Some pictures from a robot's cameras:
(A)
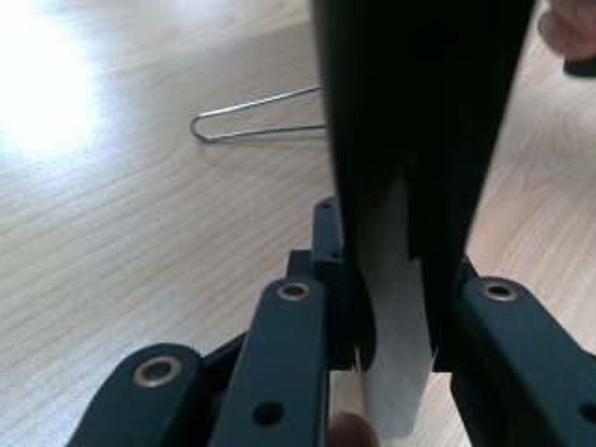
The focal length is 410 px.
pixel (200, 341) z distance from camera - 5.5in.
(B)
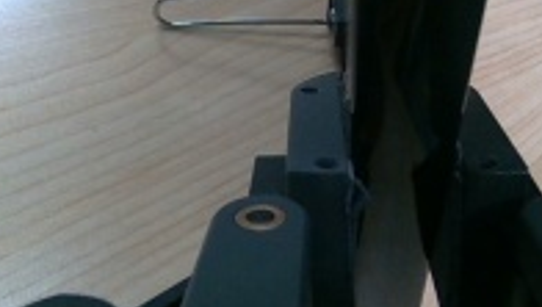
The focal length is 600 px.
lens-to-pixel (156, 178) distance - 7.4in.
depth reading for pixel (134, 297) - 6.5in.
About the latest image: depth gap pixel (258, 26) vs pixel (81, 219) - 2.6in.
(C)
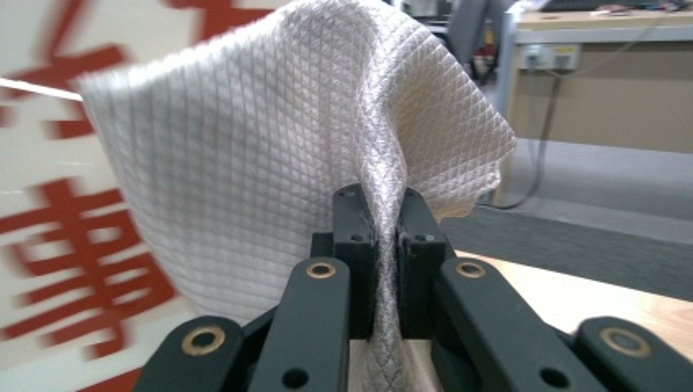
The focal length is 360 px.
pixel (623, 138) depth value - 46.3in.
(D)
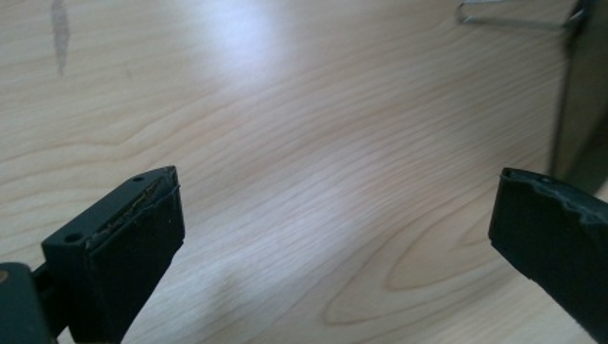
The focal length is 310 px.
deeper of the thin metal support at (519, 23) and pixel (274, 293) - The thin metal support at (519, 23).
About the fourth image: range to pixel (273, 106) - 6.7in.
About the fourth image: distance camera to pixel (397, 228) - 5.4in.
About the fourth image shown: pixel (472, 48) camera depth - 8.0in.
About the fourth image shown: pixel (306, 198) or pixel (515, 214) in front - Pixel (515, 214).
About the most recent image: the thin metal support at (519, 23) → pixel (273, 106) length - 7.6in.
